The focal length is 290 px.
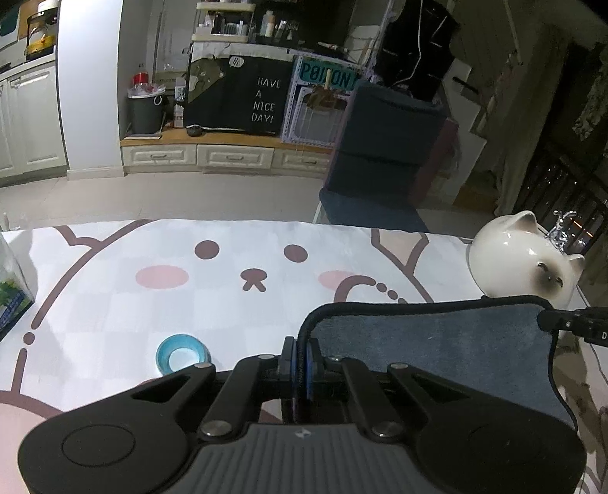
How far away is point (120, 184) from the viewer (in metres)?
1.529

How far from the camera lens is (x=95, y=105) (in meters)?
1.234

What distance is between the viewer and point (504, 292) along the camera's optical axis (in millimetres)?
299

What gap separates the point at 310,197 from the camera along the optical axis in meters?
1.803

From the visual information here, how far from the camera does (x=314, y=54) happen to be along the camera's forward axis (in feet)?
4.692

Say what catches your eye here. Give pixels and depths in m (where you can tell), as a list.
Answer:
- blue tape roll (183, 353): 0.186 m
- grey-blue towel (431, 343)

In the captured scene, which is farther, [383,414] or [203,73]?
[203,73]

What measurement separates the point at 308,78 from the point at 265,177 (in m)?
0.707

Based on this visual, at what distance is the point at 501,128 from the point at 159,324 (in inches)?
124.47

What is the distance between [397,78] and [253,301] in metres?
1.750

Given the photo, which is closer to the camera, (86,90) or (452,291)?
(452,291)

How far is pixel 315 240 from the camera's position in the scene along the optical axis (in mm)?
316

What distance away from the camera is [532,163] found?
2.145m

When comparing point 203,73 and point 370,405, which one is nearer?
point 370,405

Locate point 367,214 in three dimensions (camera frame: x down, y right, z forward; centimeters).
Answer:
(-11.3, 21.7, 97.9)

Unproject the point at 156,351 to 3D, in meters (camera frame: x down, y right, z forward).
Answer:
(0.072, -0.105, 0.178)

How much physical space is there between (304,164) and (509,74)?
1.793m

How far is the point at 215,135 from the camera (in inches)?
65.98
